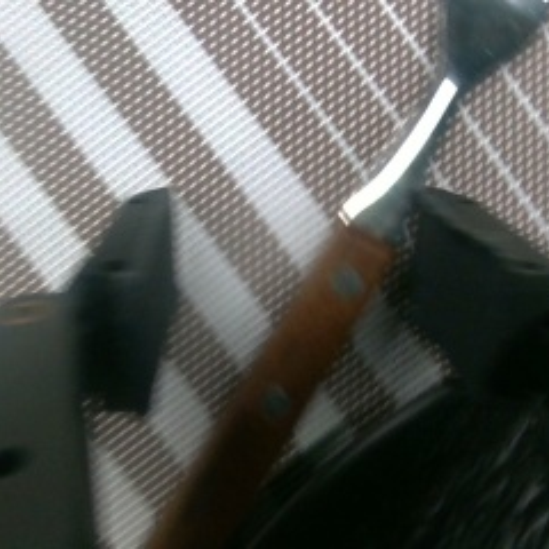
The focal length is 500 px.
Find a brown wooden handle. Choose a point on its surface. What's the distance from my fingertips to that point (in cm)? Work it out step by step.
Where the fingertips would meet: pixel (285, 253), depth ≈ 10.8 cm
Brown wooden handle: pixel (250, 433), depth ≈ 9.9 cm
Ahead = object depth - fingertip depth = 9.9 - 10.8 = -0.9 cm
Right of the fingertips ≈ -0.7 cm
Down from the fingertips ≈ 3.6 cm
Total distance = √(ahead² + right² + down²) = √((-0.9)² + (-0.7)² + 3.6²) = 3.8 cm
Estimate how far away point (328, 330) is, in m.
0.100
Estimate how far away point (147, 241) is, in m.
0.081
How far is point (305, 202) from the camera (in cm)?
10.8
